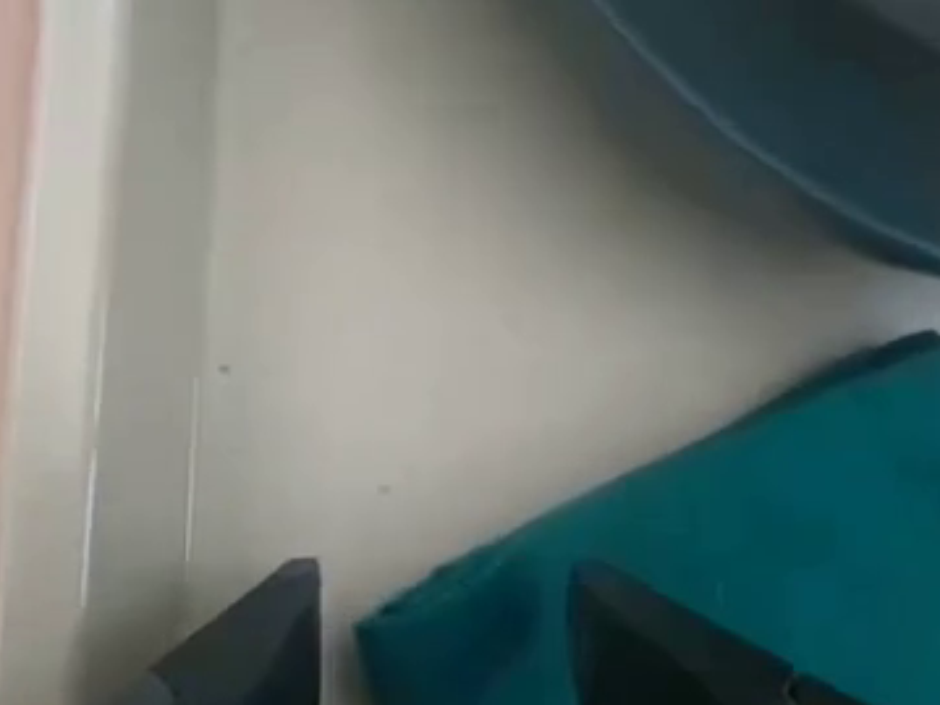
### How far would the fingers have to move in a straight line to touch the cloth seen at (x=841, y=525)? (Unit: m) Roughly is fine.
It measures 0.07 metres.

